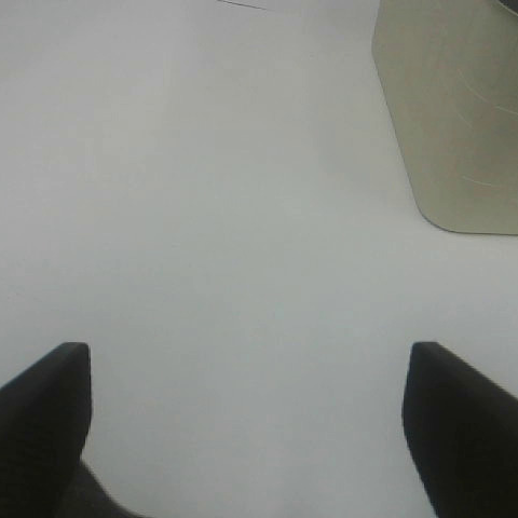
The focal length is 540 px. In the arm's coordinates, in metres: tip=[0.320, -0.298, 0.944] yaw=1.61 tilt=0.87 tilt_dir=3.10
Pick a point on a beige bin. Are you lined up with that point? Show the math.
Beige bin: at (487, 141)
Spot straight below the gripper: (204, 477)
Error right in the image ~ 0.192 m
Error up in the image ~ 0.215 m
Image right, in the arm's axes = (cos(yaw), sin(yaw)) = (cos(1.61), sin(1.61)) = (-0.039, 0.999)
Image up, in the arm's axes = (-sin(yaw), cos(yaw)) = (-0.999, -0.039)
Move = error right * image right + error up * image up = 0.192 * (-0.039, 0.999) + 0.215 * (-0.999, -0.039) = (-0.222, 0.183) m
Goal = tip + move = (0.320, -0.298) + (-0.222, 0.183) = (0.098, -0.115) m
Length of the move = sqrt((-0.222)**2 + 0.183**2) = 0.288 m
Lined up (within 0.02 m)? 0.288 >= 0.02, so no
